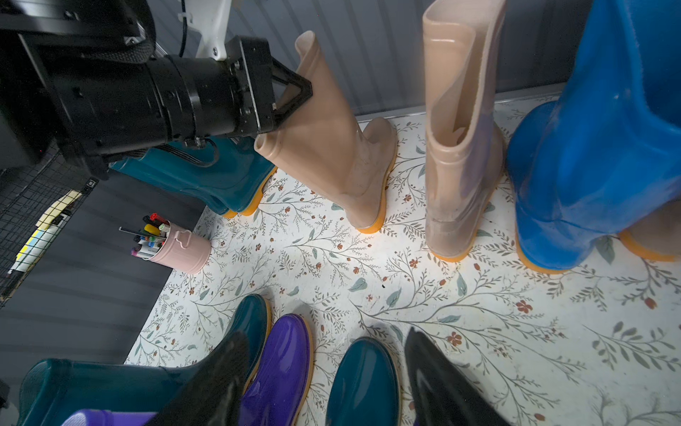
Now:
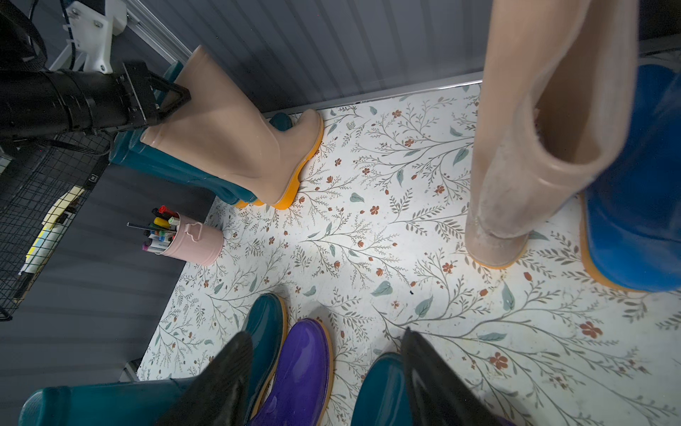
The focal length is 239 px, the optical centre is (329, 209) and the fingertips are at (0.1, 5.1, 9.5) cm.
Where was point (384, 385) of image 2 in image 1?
[357, 367]
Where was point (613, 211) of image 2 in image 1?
[529, 206]
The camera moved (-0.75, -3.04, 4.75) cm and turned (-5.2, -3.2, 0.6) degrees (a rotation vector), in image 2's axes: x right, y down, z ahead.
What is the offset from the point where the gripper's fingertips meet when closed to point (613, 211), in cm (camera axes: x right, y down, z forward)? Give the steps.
Same point in image 1: (529, 206)
Lens distortion: small
Without the rotation = (529, 206) rotated by (5.2, 3.2, -0.6) degrees = (554, 181)
Shift in x = 554 - 613 = -59 px
Pixels from centre = 554 - 329 = 225 px
Depth = (focal length * move right - pixels from centre * move ahead) / shift = (239 * (-0.75) - 225 * 4.75) / (-59) = (-179.25 - 1068.75) / (-59) = -1248 / (-59) = 21.2 cm
Right of the camera = (x - centre x) * depth / focal length = (613 - 329) * 21.2 / 239 = 25.2 cm
Down from the camera = (y - centre y) * depth / focal length = (211 - 209) * 21.2 / 239 = 0.2 cm
Offset = (right, down, depth) - fingertips = (25.2, 0.2, 21.2) - (0.1, 5.1, 9.5) = (25.1, -4.9, 11.7) cm
Is that point where the fingertips would close? no
